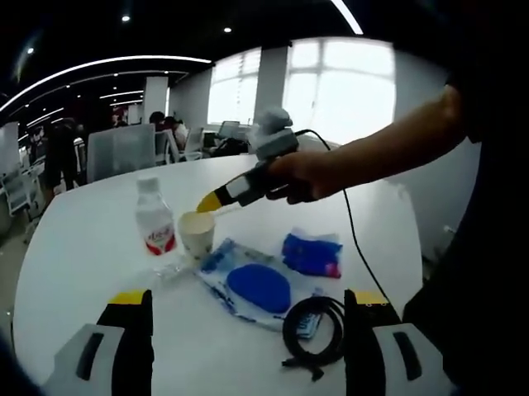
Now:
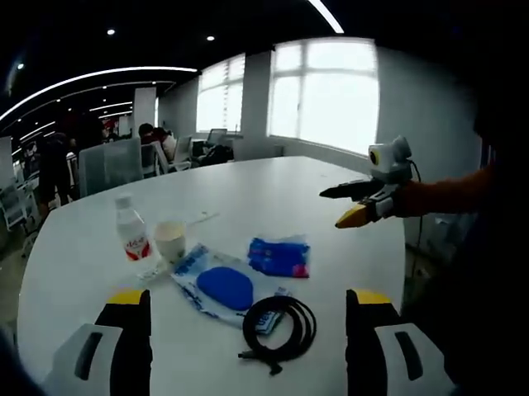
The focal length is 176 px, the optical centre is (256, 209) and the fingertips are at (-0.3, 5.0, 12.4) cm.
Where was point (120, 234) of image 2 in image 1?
[139, 224]
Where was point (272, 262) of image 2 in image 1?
[306, 261]
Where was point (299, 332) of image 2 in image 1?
[339, 334]
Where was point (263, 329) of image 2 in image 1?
[306, 333]
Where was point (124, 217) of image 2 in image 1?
[147, 203]
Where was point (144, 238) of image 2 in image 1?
[169, 230]
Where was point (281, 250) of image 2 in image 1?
[316, 248]
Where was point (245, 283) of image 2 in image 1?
[282, 283]
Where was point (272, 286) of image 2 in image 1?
[309, 286]
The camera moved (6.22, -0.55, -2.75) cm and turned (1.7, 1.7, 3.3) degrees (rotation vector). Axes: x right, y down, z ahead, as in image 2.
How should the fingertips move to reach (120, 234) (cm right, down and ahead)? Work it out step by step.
Same point in image 1: (139, 224)
Lens distortion: too large to triangulate
Depth ≈ 22.5 cm
Right of the camera ≈ -22.6 cm
Down from the camera ≈ 4.1 cm
Offset = (right, down, depth) - fingertips = (-22.6, 4.1, 22.5) - (-0.3, 5.0, 12.4) = (-22.3, -0.9, 10.1) cm
Between the fingers? no
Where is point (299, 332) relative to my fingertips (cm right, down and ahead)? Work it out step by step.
Same point in image 1: (339, 334)
Lens distortion: too large to triangulate
Depth ≈ 21.6 cm
Right of the camera ≈ 6.7 cm
Down from the camera ≈ 18.8 cm
Offset = (right, down, depth) - fingertips = (6.7, 18.8, 21.6) - (-0.3, 5.0, 12.4) = (7.0, 13.8, 9.2) cm
Between the fingers? no
